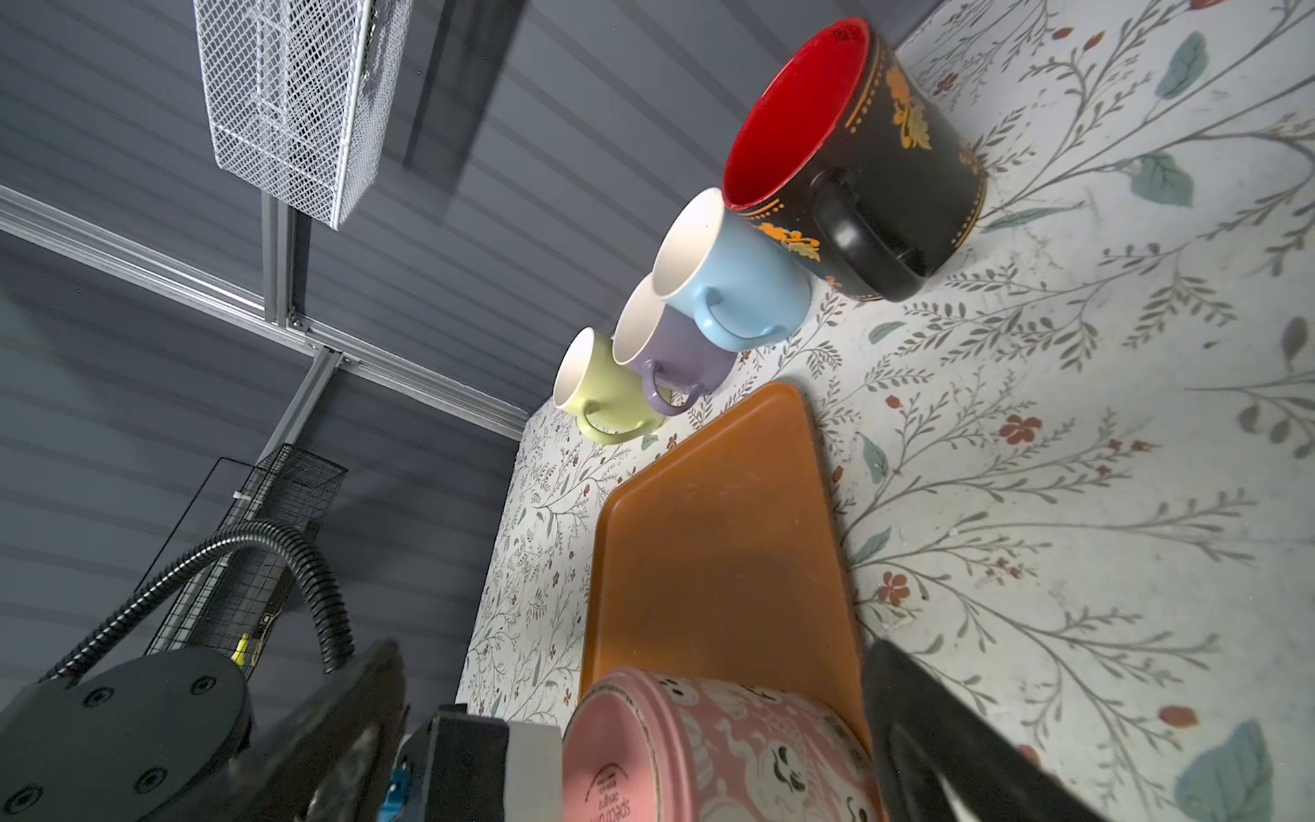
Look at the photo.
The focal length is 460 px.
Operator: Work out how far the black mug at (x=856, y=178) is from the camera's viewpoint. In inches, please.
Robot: ~9.1 inches
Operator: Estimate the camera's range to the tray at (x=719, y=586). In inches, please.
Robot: ~12.7 inches
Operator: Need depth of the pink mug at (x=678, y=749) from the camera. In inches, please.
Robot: ~6.3 inches
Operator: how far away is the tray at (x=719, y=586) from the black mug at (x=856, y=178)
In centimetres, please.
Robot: ~25.0 centimetres
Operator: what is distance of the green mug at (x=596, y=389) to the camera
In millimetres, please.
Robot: ~429 millimetres
